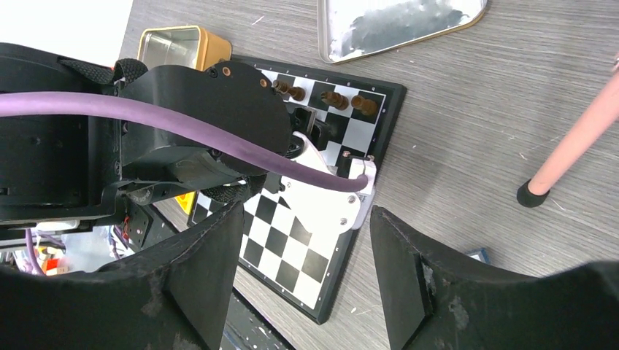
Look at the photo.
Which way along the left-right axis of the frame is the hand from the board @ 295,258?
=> right
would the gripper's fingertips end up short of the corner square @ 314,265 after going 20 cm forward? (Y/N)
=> N
